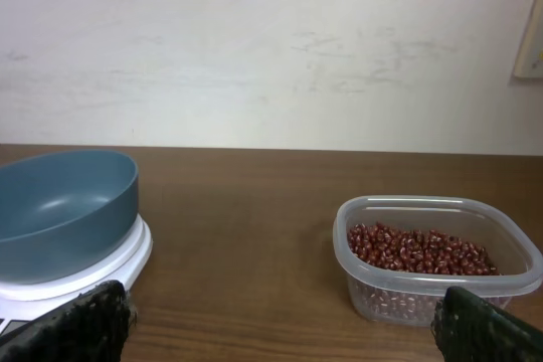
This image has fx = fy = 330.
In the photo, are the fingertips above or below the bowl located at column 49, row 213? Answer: below
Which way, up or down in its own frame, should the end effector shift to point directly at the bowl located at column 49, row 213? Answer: down
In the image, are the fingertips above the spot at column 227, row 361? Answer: yes
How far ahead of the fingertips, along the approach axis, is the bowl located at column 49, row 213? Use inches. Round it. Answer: 10 inches
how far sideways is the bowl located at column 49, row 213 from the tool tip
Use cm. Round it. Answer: left 27 centimeters
